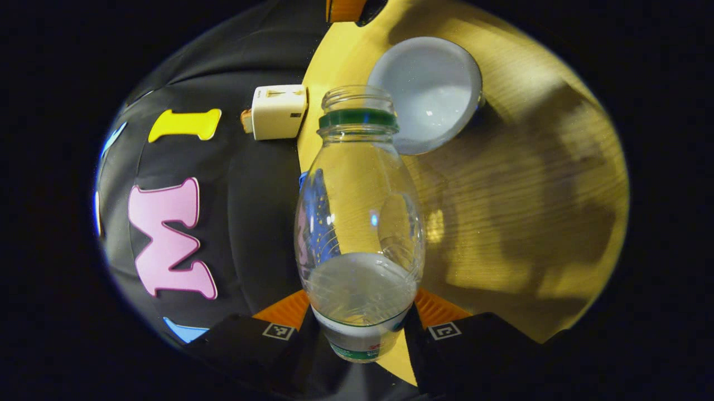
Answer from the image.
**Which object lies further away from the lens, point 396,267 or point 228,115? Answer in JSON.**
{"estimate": "point 228,115"}

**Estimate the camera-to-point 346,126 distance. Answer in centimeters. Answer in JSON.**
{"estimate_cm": 7.1}

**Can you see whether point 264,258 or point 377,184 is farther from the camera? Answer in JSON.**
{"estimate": "point 264,258"}

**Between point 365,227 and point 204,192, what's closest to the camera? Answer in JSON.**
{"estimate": "point 365,227"}

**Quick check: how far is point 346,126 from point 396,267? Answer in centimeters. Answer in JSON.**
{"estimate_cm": 7.4}

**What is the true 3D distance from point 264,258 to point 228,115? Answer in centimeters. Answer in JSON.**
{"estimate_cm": 50.0}

